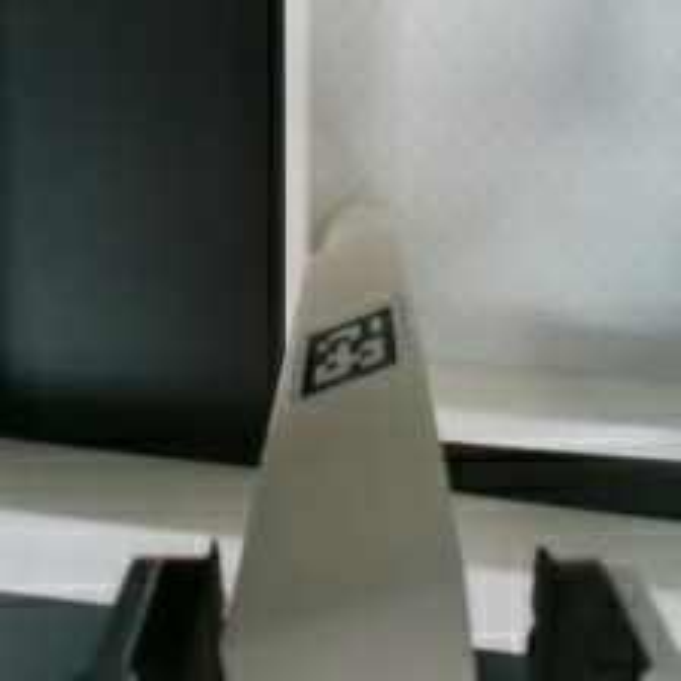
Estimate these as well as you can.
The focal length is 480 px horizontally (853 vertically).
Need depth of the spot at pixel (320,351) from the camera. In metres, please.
0.106
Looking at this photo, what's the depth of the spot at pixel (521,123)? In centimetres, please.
17.4
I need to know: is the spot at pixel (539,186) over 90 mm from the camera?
Yep
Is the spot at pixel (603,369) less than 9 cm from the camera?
Nope
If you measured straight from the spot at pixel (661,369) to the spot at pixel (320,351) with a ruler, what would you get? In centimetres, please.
15.7
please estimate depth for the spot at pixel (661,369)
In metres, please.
0.192
